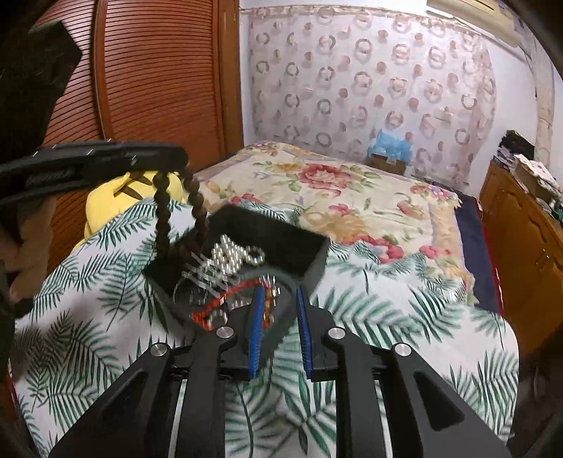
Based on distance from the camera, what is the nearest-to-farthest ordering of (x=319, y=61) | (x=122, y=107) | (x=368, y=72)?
(x=122, y=107), (x=368, y=72), (x=319, y=61)

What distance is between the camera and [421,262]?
0.496 metres

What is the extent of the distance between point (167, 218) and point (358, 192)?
93.2cm

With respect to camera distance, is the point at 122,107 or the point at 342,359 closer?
the point at 342,359

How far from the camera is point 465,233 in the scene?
0.708 meters

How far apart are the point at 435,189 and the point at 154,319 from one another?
1334 mm

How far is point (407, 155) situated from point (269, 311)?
1839mm

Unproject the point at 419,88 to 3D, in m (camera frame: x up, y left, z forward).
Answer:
(1.209, -1.128, 1.169)

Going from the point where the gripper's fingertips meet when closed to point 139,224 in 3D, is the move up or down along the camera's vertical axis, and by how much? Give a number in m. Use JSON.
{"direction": "up", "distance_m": 0.059}

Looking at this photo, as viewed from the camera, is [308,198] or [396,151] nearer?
[308,198]

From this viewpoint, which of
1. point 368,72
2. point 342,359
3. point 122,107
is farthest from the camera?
point 368,72

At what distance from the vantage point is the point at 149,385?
0.148ft

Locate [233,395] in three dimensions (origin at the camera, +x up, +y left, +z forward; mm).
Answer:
(-126, 38, 137)

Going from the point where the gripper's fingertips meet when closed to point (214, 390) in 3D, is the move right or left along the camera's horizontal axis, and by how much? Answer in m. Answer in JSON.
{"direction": "left", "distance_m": 0.020}

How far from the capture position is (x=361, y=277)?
22.2 centimetres

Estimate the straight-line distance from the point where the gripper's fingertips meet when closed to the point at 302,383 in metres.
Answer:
0.083

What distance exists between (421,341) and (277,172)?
1044 mm

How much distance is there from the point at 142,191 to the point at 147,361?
0.686 m

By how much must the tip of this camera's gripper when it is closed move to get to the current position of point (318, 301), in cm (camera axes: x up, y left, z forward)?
(-2.6, -3.6, 7.7)

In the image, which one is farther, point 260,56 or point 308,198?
point 260,56

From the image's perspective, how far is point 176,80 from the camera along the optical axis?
2.463 feet

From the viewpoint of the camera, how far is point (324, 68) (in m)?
1.420

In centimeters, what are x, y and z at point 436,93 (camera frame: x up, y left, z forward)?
(116.2, -126.1, 110.5)

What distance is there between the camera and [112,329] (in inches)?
6.74

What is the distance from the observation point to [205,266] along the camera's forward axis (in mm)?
220

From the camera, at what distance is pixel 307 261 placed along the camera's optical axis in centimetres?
21.1

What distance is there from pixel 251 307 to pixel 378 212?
0.855m
